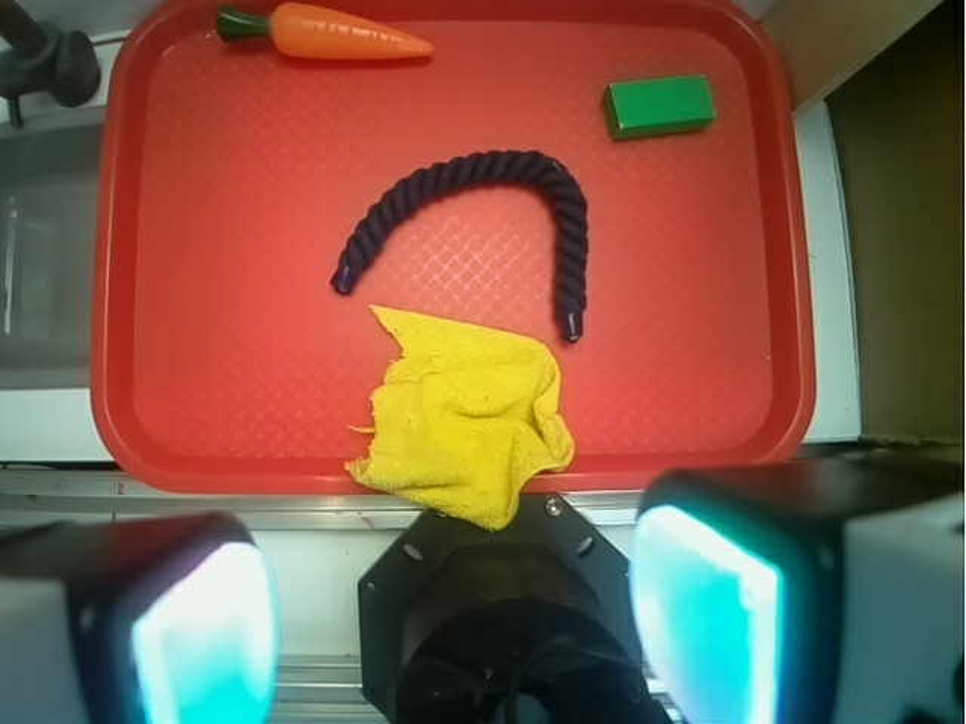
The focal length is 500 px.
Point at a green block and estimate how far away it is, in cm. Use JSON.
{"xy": [660, 107], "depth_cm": 28.9}
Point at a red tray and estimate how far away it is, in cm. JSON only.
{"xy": [121, 302], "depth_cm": 28.6}
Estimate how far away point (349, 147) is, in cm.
29.7
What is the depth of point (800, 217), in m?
0.284
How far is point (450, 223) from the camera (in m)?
0.294
